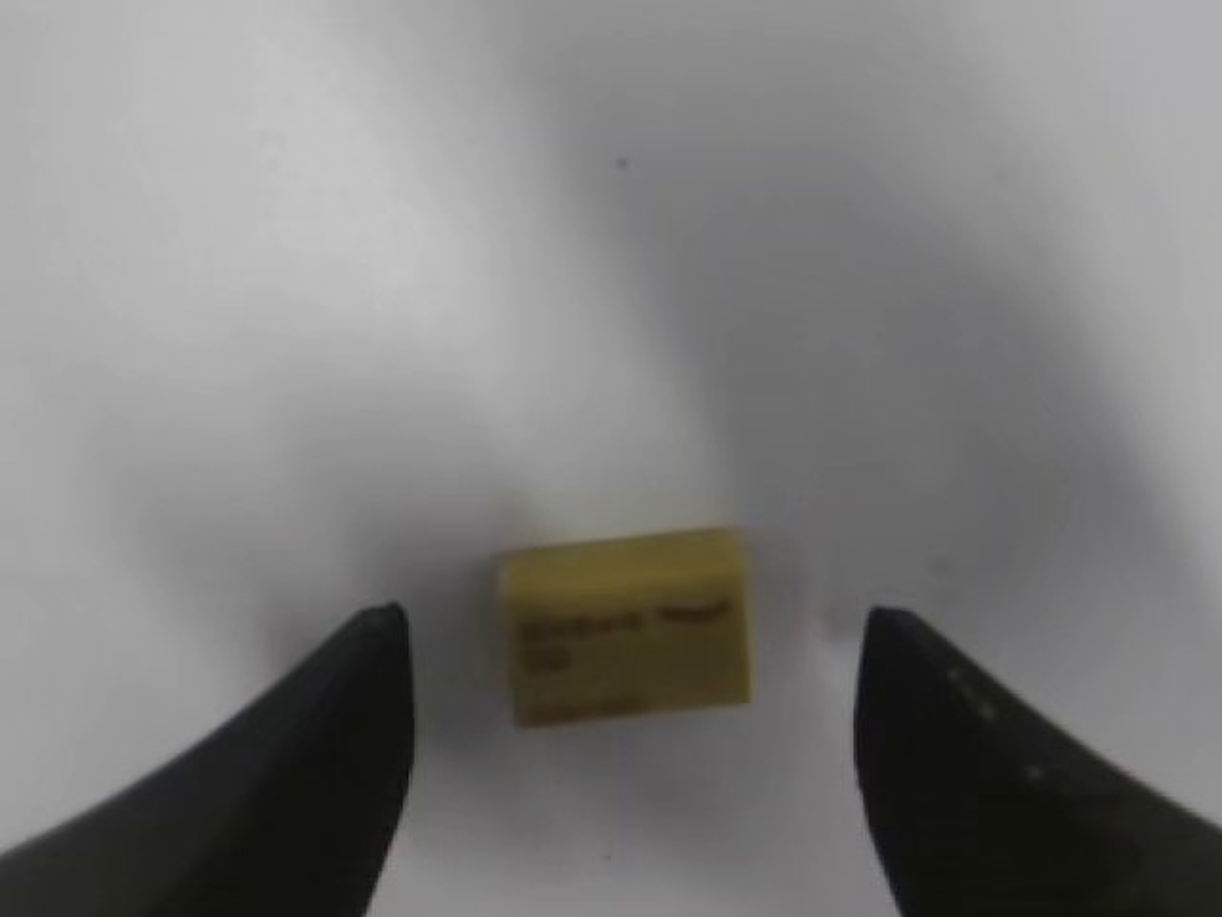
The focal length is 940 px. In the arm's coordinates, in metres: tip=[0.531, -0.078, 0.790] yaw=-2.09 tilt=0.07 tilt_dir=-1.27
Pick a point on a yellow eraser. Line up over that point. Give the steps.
Yellow eraser: at (631, 625)
Going straight down, the gripper lands at: (630, 684)
Gap right in the picture ~ 0.000 m
Gap up in the picture ~ 0.008 m
Picture right, in the arm's axes = (cos(yaw), sin(yaw)) = (cos(-2.09), sin(-2.09)) = (-0.496, -0.868)
Picture up, in the arm's axes = (-sin(yaw), cos(yaw)) = (0.868, -0.496)
Move = gap right * picture right + gap up * picture up = 0.000 * (-0.496, -0.868) + 0.008 * (0.868, -0.496) = (0.007, -0.004) m
New position = tip + move = (0.531, -0.078) + (0.007, -0.004) = (0.538, -0.082) m
Distance to move = sqrt(0.007**2 + (-0.004)**2) = 0.008 m
Lined up already (within 0.02 m)? 0.008 < 0.02, so yes
